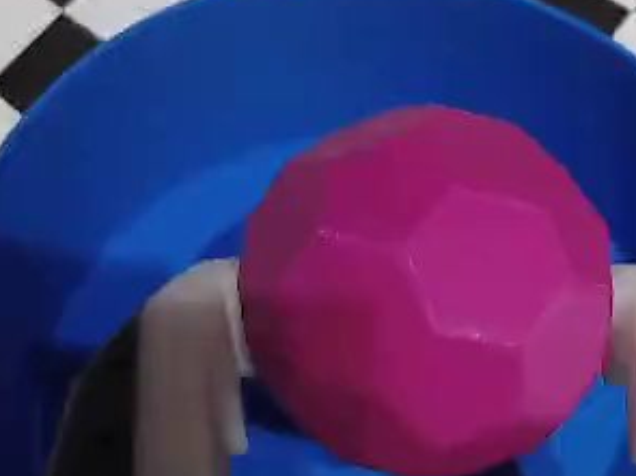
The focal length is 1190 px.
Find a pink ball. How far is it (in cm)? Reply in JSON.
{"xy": [430, 287], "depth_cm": 10.4}
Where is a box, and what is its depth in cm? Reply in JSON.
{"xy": [341, 57], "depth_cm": 16.9}
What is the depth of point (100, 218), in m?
0.165
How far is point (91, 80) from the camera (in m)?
0.146
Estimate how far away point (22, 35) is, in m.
0.193
